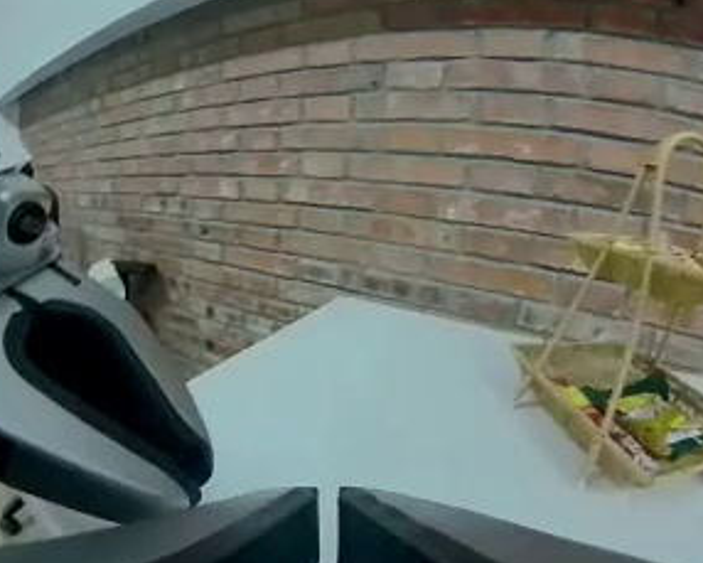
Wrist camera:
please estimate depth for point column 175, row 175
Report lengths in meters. That's 0.964 m.
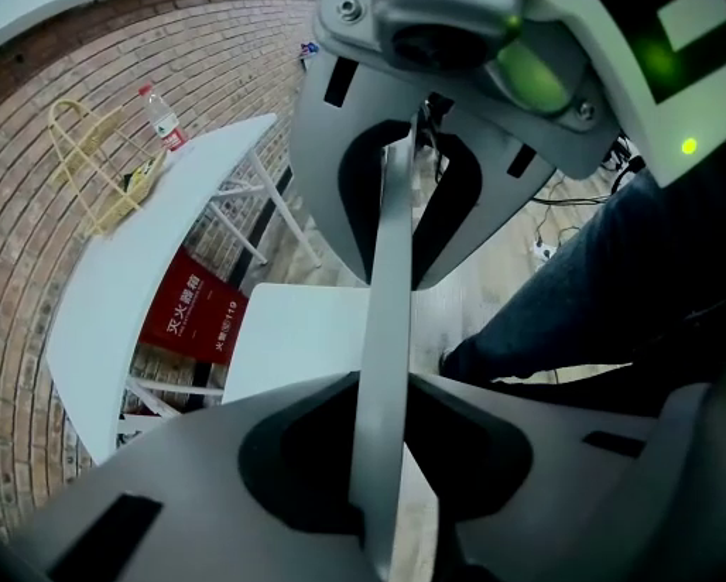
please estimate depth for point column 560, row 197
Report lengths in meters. That's 1.013 m.
